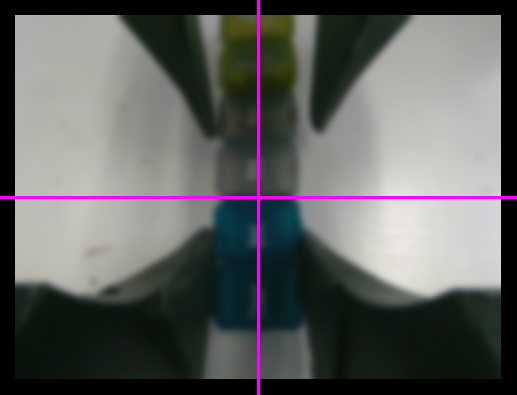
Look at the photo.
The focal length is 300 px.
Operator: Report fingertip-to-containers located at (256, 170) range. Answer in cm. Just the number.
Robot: 3.3
